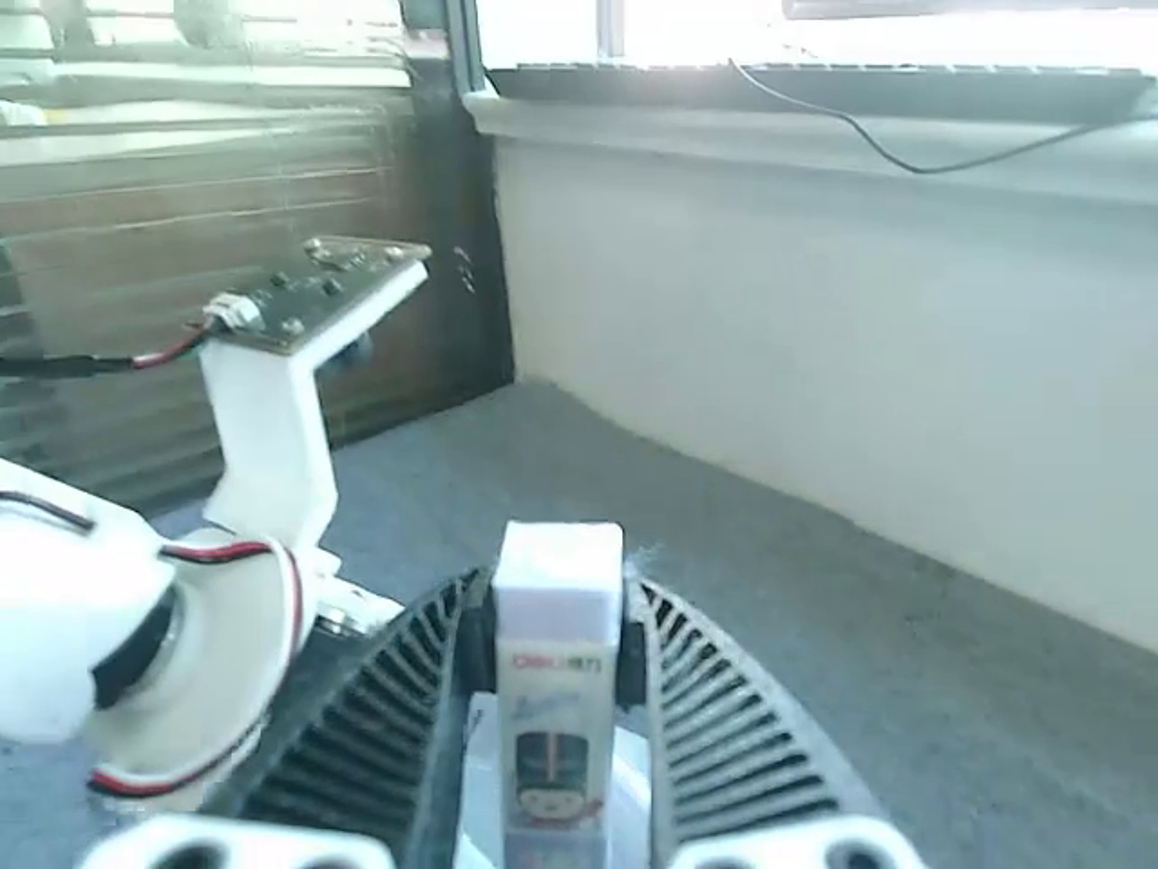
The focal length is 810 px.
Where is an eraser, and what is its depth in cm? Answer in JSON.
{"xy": [558, 625], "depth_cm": 11.9}
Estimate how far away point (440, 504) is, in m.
0.620
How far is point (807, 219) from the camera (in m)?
0.524
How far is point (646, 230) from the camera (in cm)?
62.8
